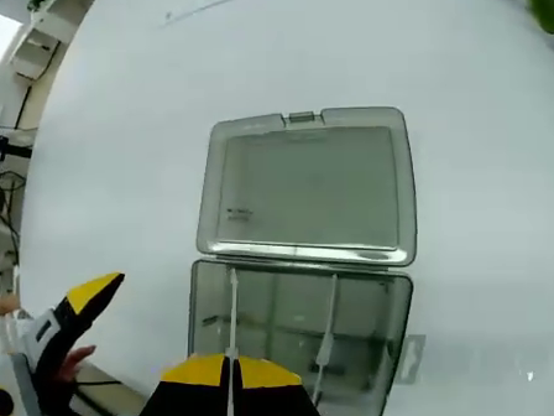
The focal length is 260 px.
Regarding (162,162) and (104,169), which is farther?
(104,169)

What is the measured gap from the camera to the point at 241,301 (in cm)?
22.1

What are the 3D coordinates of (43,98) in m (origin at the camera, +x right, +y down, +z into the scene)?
(-2.937, -1.623, 2.204)

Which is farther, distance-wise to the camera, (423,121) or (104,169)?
(104,169)

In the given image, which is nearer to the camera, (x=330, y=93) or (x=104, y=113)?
(x=330, y=93)

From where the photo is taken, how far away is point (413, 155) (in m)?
0.198

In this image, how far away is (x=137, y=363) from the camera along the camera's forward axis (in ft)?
0.815

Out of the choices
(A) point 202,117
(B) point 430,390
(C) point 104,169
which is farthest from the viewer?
(C) point 104,169

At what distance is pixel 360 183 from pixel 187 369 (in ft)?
0.528

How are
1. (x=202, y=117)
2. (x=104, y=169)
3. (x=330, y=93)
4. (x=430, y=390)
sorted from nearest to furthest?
(x=430, y=390) < (x=330, y=93) < (x=202, y=117) < (x=104, y=169)

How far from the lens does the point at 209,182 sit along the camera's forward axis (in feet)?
0.708

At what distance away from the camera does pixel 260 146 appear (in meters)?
0.214

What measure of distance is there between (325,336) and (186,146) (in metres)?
0.235

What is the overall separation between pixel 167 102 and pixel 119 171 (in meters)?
0.114

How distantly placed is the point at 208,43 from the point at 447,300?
1.260 feet

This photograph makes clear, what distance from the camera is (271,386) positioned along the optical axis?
7.9 centimetres

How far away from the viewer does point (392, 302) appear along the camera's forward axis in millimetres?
183

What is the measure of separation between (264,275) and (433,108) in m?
0.219

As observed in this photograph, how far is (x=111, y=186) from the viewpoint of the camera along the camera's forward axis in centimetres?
30.4

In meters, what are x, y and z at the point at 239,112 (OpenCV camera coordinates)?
(-0.036, -0.100, 0.256)

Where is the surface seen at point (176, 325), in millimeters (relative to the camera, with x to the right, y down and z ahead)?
(-103, 122, 239)

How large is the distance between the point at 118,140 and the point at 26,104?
475.6cm

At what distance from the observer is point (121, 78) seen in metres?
0.347
